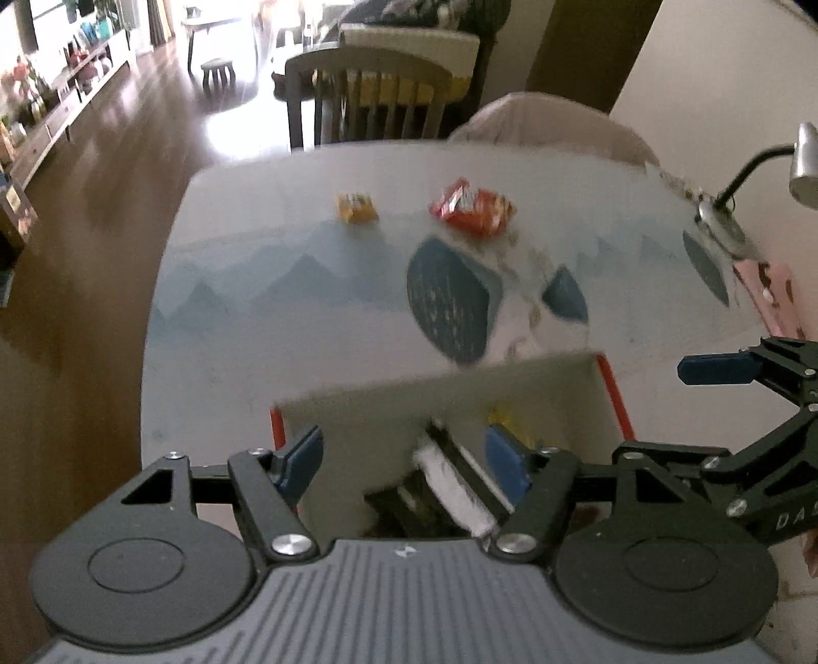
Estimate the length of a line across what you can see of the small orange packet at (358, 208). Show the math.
True span: about 4.9 cm
Edge pixels: (337, 210), (375, 208)
Apparent span = sqrt((375 - 337)^2 + (210 - 208)^2) = 38 px
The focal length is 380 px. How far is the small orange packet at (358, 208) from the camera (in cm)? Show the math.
Depth = focal length * true span / apparent span = 380 * 4.9 / 38 = 49.0 cm
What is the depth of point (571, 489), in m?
0.082
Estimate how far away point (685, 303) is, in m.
0.522
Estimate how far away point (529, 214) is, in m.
0.551
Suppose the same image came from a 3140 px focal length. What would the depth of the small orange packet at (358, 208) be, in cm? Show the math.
Depth = focal length * true span / apparent span = 3140 * 4.9 / 38 = 404.9 cm
